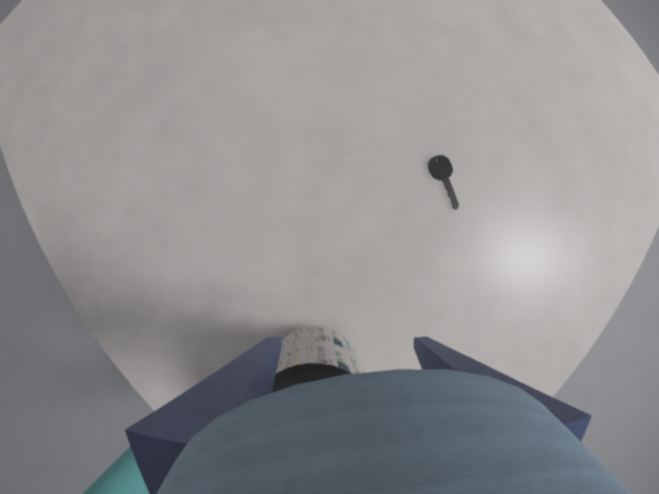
Prompt: Find the real distance, not the image one, between the key at (443, 175) and the spot at pixel (547, 350).
Response: 0.217 metres

Prompt: ok so the spot at pixel (634, 47) and the spot at pixel (142, 374), which one is further away from the camera in this shot
Response: the spot at pixel (634, 47)

Prompt: Is the spot at pixel (547, 350) more in the foreground than the spot at pixel (143, 406)? Yes or no?
Response: yes

Prompt: Please give distance of the spot at pixel (142, 374) from the spot at pixel (136, 139).
Response: 0.233 metres

Prompt: From the camera, how far is the spot at pixel (136, 139)?
Response: 0.274 metres

Prompt: What is the direct line distance between the spot at pixel (634, 47) and the spot at pixel (143, 406)?
Response: 1.876 metres

Prompt: Camera-to-key at (443, 175) range?
Response: 0.279 metres

